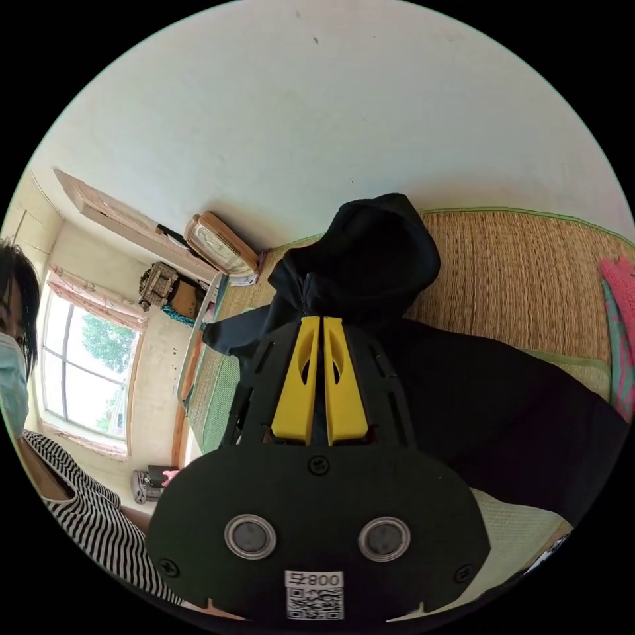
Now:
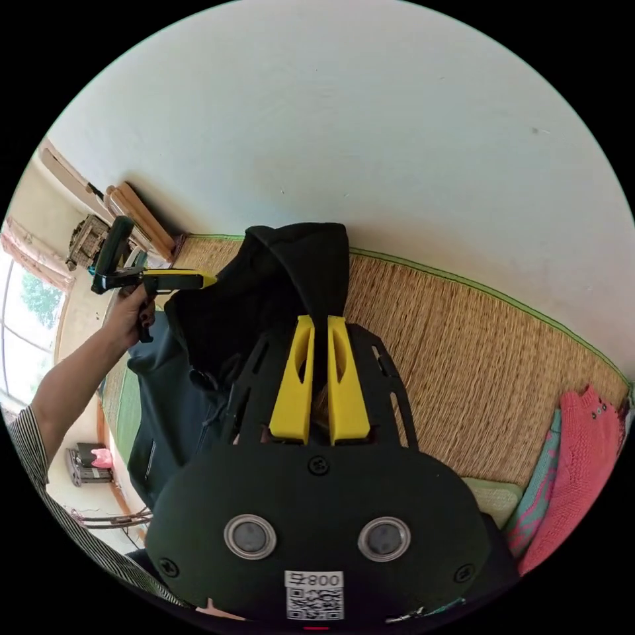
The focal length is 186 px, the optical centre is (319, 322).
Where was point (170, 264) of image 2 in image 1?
[256, 275]
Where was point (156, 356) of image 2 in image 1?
[258, 337]
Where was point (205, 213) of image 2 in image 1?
[287, 223]
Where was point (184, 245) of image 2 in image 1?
[267, 258]
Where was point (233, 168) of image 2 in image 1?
[313, 178]
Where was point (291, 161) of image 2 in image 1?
[353, 163]
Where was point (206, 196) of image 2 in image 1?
[289, 206]
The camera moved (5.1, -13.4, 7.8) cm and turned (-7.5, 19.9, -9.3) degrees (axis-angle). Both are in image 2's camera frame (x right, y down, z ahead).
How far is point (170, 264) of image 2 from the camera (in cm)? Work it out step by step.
In image 1: (256, 275)
Lens distortion: too large to triangulate
Depth by eye ≈ 44.0 cm
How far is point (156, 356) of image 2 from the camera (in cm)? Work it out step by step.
In image 1: (258, 337)
Lens distortion: too large to triangulate
Depth by eye ≈ 31.9 cm
